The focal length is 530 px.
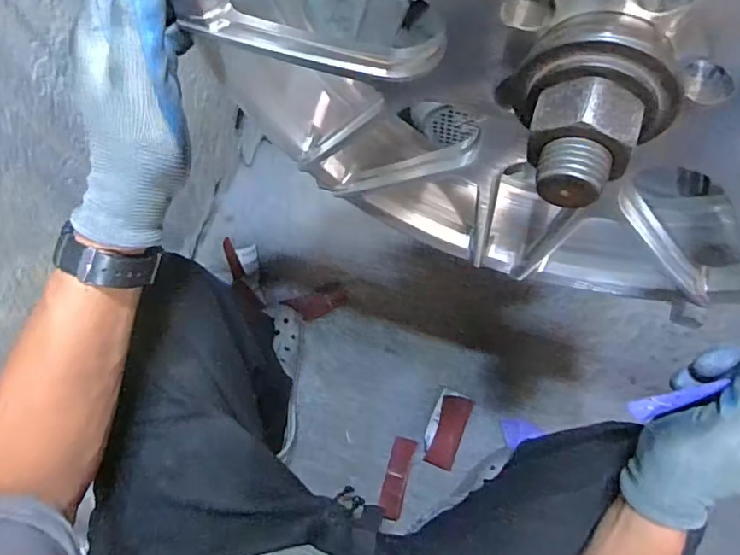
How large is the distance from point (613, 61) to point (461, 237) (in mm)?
276

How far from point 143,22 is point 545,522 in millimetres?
475

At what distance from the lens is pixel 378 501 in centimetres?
84.0

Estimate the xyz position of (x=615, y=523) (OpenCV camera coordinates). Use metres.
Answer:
(0.182, 0.182, 0.389)

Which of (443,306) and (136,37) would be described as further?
(443,306)

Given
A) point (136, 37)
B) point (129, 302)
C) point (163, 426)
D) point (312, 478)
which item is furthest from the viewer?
point (312, 478)

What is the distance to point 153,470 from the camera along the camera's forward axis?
17.73 inches

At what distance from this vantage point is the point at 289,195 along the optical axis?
1008 millimetres

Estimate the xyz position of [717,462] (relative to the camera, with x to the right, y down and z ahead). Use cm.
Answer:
(22.1, 11.8, 33.4)

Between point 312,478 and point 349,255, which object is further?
point 349,255

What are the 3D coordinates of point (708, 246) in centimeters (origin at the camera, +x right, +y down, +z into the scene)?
(30.3, -2.8, 47.1)

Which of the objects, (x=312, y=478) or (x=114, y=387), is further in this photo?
(x=312, y=478)

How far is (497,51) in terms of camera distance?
12.79 inches

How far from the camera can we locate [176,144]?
0.305 meters

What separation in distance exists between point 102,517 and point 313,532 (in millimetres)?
192

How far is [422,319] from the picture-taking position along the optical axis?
3.319 feet

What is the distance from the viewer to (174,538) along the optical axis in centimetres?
45.6

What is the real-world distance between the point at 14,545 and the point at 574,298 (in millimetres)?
871

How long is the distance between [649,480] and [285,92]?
40.3 cm

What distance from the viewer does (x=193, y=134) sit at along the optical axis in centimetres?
88.4

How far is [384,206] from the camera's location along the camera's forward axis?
0.540 meters

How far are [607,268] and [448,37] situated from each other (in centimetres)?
29.8

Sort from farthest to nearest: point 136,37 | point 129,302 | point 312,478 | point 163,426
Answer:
point 312,478
point 163,426
point 129,302
point 136,37
